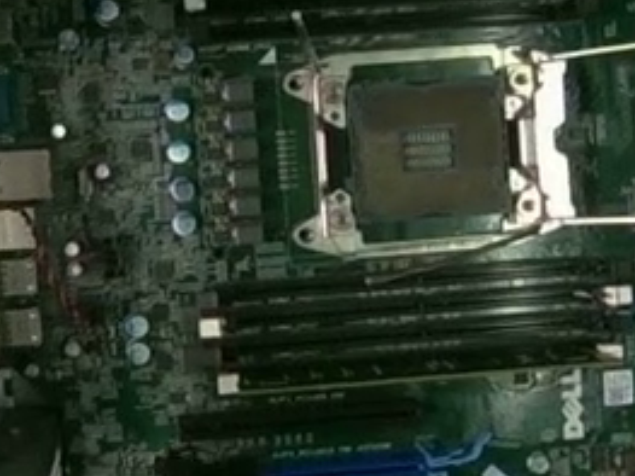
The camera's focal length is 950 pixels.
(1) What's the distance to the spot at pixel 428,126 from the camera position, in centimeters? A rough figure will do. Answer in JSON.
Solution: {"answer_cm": 36}
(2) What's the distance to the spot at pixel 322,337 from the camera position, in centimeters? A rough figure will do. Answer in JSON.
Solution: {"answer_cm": 36}
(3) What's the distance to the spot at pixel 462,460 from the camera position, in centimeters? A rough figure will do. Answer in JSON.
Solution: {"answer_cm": 36}
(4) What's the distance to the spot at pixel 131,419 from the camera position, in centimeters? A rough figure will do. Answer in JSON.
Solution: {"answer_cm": 35}
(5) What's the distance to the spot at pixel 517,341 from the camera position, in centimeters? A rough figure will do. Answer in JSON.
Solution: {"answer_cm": 37}
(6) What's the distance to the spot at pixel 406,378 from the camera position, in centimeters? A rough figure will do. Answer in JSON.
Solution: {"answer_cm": 36}
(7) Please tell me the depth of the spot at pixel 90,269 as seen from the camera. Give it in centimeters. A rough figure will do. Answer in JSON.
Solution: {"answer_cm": 34}
